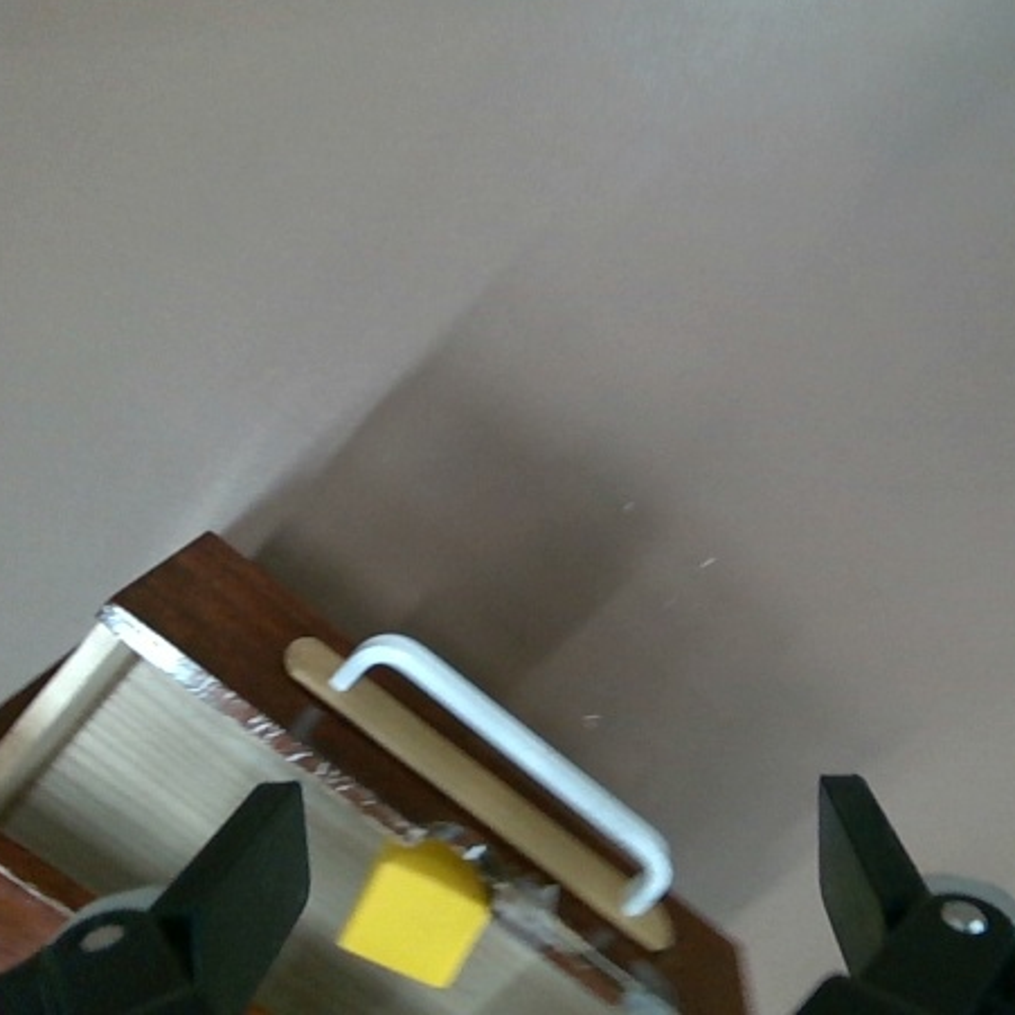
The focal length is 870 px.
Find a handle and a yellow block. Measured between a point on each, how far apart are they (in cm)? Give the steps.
Handle: at (568, 784), depth ≈ 35.7 cm
Yellow block: at (419, 919), depth ≈ 33.6 cm
Difference in the image plane ≈ 7.2 cm
Depth difference = 35.7 - 33.6 = 2.1 cm
Total distance = sqrt(difference in the image plane^2 + depth difference^2) = sqrt(7.2^2 + 2.1^2) = 7.5 cm
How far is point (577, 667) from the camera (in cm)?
51.1
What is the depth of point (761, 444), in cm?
46.9
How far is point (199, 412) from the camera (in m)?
0.470
